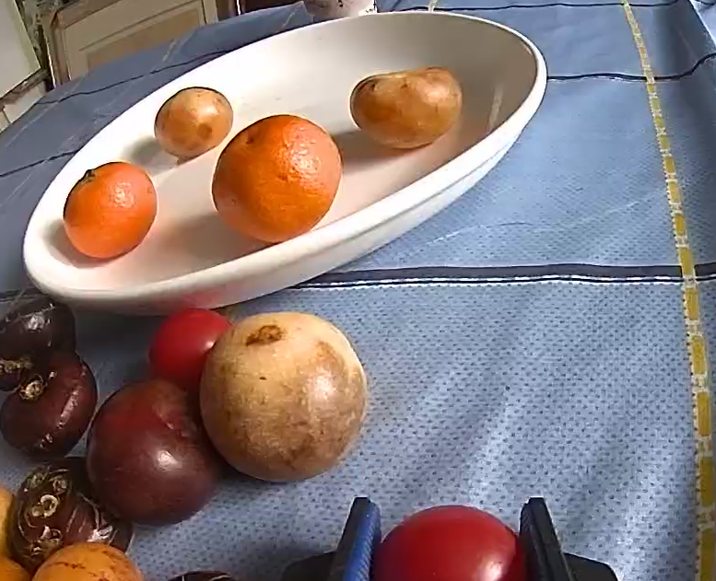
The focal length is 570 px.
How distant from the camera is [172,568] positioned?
0.453ft

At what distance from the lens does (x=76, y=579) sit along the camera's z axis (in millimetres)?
104

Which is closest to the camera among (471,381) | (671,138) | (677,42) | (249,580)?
(249,580)

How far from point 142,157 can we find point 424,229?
0.200 m

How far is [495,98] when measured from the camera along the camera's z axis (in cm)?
24.6

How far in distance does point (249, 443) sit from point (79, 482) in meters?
0.061

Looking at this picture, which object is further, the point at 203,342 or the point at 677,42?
the point at 677,42

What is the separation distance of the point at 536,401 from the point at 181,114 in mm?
238

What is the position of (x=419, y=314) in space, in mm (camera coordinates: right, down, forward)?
(20, 8, 181)

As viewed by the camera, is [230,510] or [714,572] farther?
[230,510]

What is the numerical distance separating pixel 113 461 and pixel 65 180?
0.212 metres

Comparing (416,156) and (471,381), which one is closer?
(471,381)

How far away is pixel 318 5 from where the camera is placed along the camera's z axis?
42.1cm

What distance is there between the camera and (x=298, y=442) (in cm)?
13.1

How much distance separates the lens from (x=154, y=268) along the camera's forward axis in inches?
9.09

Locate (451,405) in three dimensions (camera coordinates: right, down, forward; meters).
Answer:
(0.026, 0.032, 0.152)

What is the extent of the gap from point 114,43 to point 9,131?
88.2cm

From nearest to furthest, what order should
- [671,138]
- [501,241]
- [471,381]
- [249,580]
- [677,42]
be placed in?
[249,580] → [471,381] → [501,241] → [671,138] → [677,42]

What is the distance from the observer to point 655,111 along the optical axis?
0.786ft

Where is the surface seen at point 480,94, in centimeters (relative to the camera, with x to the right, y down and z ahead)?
(5.6, -9.6, 25.9)

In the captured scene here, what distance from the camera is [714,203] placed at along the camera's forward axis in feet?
0.583

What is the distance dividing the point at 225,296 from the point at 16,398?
0.299ft

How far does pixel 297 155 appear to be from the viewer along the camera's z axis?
0.192 metres
